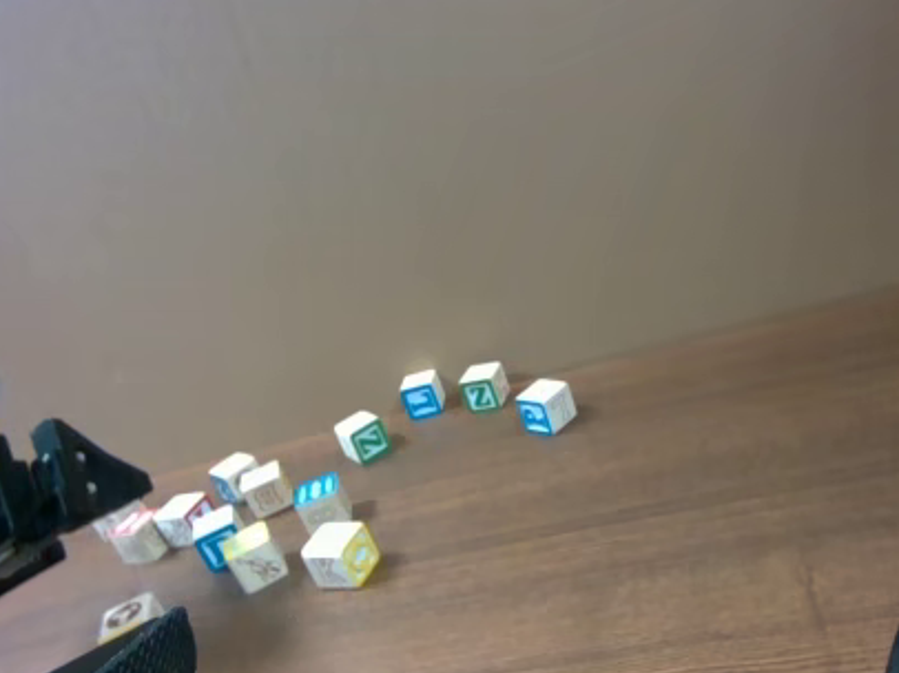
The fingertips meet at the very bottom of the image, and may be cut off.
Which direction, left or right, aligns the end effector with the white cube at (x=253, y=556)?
Left.
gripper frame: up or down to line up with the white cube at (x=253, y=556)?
Down.
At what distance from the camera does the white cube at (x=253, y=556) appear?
0.460 metres.
